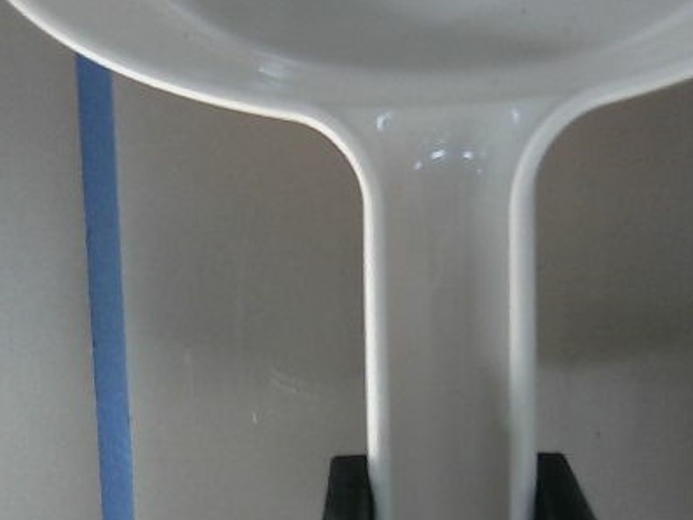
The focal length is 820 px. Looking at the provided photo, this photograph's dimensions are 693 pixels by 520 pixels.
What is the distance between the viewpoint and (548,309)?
0.21 m

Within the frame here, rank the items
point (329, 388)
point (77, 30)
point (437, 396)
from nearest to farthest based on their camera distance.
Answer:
point (437, 396)
point (77, 30)
point (329, 388)

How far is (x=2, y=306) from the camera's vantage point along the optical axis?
0.778 feet

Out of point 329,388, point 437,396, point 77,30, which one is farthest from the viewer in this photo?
point 329,388

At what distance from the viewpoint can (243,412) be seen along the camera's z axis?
0.23 metres

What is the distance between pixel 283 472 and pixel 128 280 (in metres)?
0.07

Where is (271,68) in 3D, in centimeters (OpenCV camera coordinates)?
(-1.8, -4.6, 20.2)

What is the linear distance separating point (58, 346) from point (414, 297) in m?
0.13

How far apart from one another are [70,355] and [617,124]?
6.34 inches

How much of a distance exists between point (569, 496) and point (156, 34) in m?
0.14

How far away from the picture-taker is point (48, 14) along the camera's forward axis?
186 mm

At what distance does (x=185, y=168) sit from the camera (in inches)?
8.77

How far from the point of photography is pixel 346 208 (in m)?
0.22

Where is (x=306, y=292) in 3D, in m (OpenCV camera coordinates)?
(-0.011, 0.009, 0.221)

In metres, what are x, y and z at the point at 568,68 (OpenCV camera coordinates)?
(0.052, -0.045, 0.192)

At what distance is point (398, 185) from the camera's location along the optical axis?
154mm

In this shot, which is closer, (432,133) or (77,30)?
(432,133)

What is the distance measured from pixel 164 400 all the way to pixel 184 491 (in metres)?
0.03

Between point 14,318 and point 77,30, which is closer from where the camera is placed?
point 77,30

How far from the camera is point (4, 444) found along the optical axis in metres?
0.24

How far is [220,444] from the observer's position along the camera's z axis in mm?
231

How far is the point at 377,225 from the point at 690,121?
94 millimetres

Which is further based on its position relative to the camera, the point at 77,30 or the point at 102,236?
the point at 102,236
